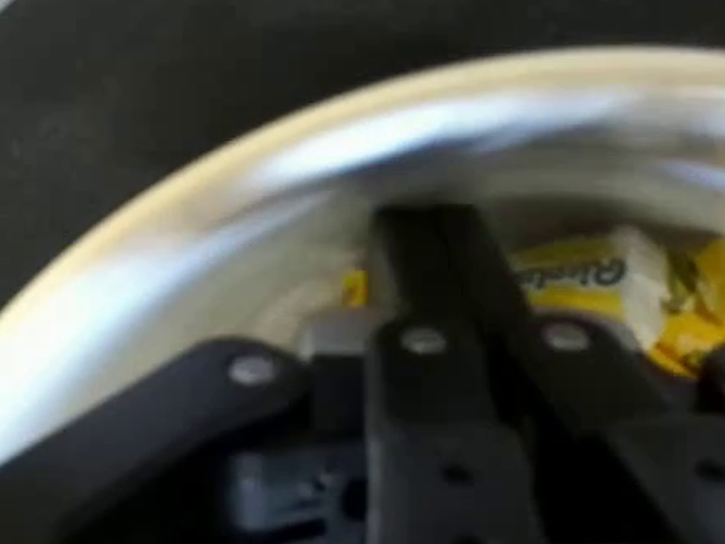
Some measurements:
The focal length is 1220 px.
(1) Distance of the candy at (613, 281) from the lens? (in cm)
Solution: Roughly 17.1 centimetres
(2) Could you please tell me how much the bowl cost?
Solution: I'm sorry, but the photo doesn't show what the bowl cost.
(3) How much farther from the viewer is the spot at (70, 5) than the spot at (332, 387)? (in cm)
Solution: Roughly 5.8 centimetres
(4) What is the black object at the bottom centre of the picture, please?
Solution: A robotic gripper
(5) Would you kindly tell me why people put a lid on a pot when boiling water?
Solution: A lid traps heat and steam, so the water boils faster.
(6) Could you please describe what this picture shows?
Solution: A blurry close-up shows a black gripper reaching into a pale, shiny bowl that holds some yellow and white wrapped items, with a dark surface behind it.
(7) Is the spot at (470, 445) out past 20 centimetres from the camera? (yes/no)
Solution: No
